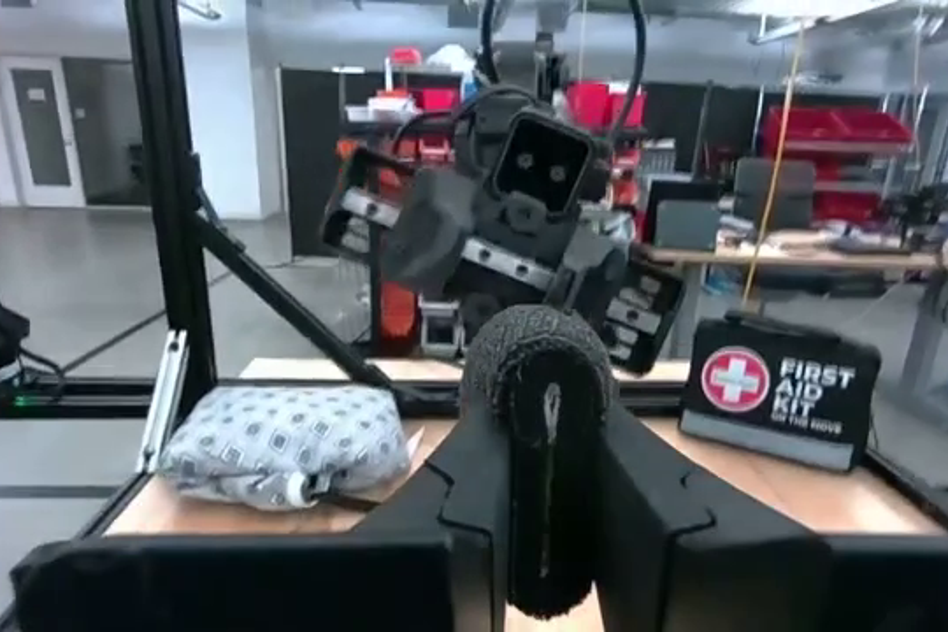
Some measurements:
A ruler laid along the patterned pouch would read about 218 millimetres.
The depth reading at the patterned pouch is 496 millimetres.
